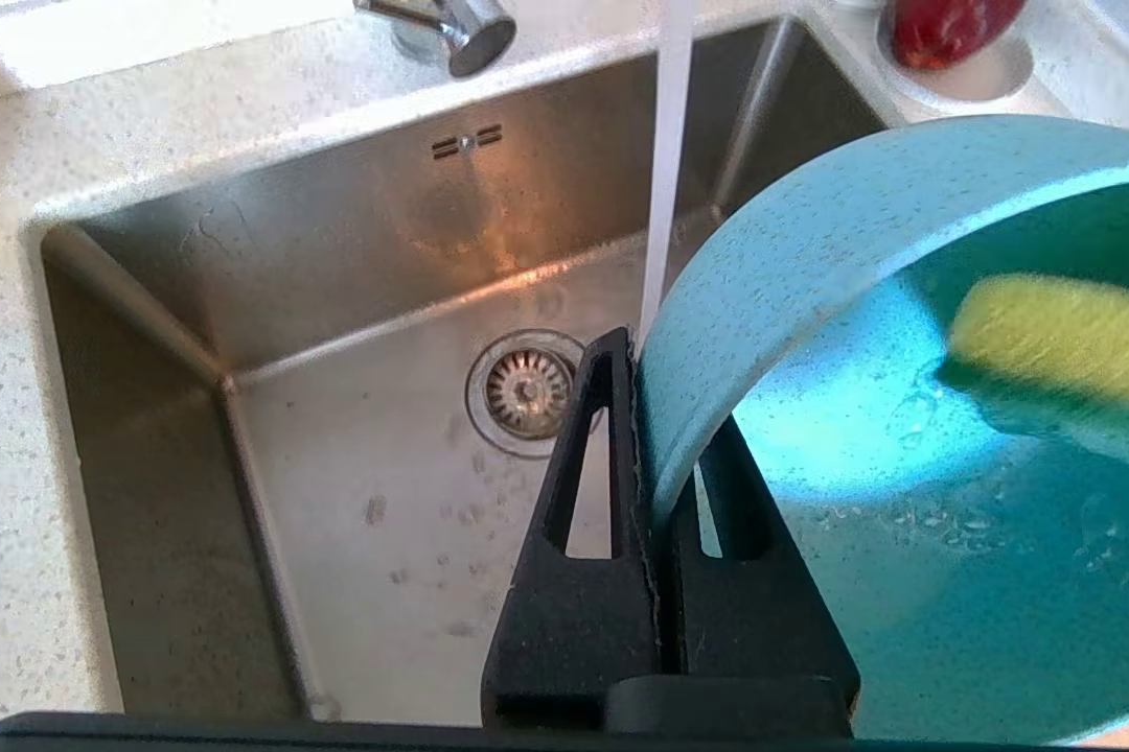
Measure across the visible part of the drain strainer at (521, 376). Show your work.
Physical size: about 11.5 cm
Opposite edges: (503, 450), (534, 329)
Size in pixels = sqrt((534 - 503)^2 + (450 - 329)^2) = 125 px
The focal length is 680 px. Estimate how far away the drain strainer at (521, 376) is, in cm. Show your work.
Distance = focal length * physical size / size in pixels = 680 * 11.5 / 125 = 62.6 cm
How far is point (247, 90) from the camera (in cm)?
42.8
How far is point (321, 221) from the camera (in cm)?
47.9
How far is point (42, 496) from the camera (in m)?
0.320
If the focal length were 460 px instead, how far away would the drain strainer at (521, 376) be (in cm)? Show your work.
Distance = focal length * physical size / size in pixels = 460 * 11.5 / 125 = 42.3 cm
